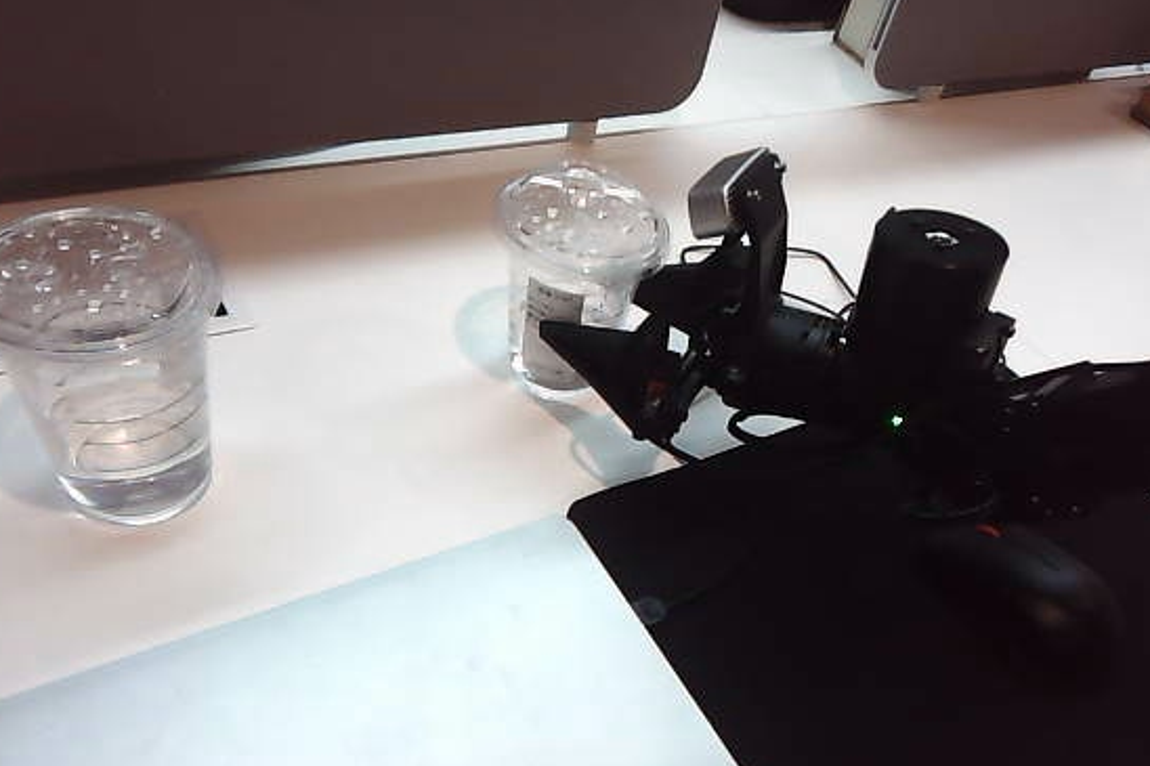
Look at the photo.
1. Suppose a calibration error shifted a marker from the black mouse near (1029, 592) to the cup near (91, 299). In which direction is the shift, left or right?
Left.
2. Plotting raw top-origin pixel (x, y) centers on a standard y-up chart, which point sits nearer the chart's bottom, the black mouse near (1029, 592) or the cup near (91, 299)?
The cup.
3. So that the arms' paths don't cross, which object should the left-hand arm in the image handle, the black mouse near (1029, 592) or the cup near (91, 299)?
The cup.
